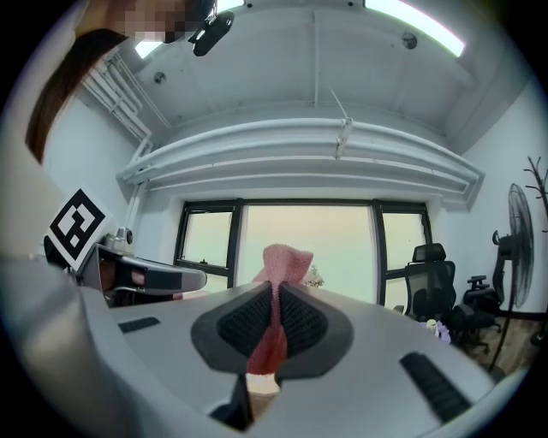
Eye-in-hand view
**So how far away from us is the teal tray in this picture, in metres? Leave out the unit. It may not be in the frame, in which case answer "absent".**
absent

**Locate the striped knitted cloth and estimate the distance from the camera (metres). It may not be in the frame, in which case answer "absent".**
absent

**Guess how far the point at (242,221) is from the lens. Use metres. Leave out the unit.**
1.6

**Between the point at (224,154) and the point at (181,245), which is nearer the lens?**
point at (224,154)

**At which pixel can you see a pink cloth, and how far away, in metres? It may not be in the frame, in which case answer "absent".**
(285,262), 0.1m

